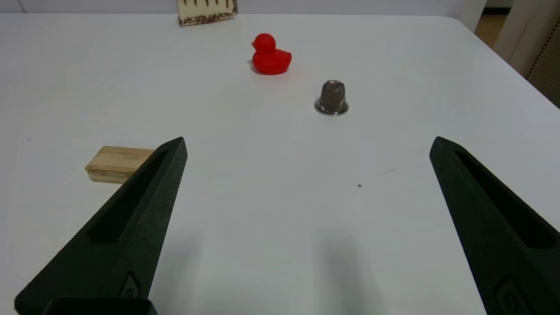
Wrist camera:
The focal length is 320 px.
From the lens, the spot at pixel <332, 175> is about 0.268 m away.
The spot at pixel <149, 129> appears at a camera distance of 0.320 m.
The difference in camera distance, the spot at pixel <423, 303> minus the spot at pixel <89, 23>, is -0.371 m.
